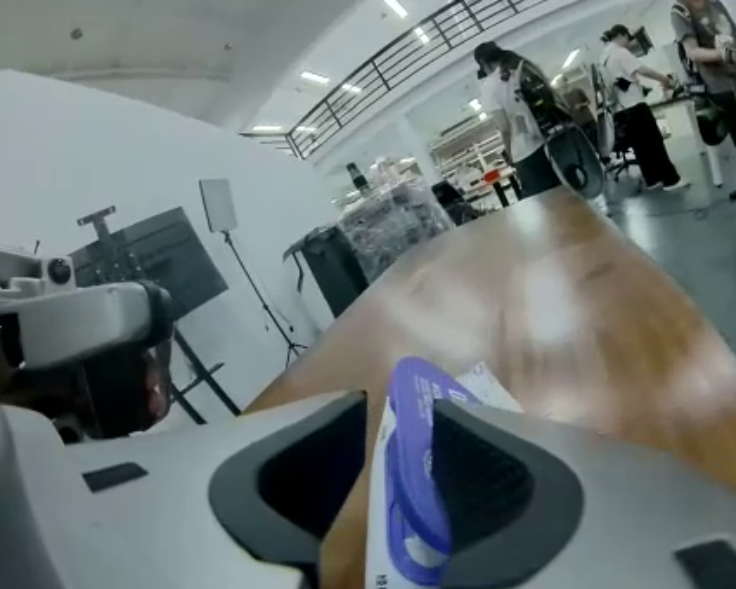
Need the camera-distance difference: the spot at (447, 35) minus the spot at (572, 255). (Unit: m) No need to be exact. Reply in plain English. 3.0 m.
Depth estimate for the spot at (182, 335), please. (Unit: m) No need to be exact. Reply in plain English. The spot at (182, 335) sits about 1.6 m away.
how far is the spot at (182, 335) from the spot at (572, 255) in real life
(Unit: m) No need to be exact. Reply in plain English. 2.1 m
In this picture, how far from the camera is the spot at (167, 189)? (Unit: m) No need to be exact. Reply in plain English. The depth is 1.7 m.
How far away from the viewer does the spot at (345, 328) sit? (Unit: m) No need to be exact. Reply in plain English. The camera is 0.6 m from the spot at (345, 328).
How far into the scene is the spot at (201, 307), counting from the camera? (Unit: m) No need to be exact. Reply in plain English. Estimated at 1.8 m.
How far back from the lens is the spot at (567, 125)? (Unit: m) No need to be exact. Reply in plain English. The camera is 1.0 m from the spot at (567, 125).
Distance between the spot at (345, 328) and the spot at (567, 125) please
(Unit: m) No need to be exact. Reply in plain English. I get 1.6 m.
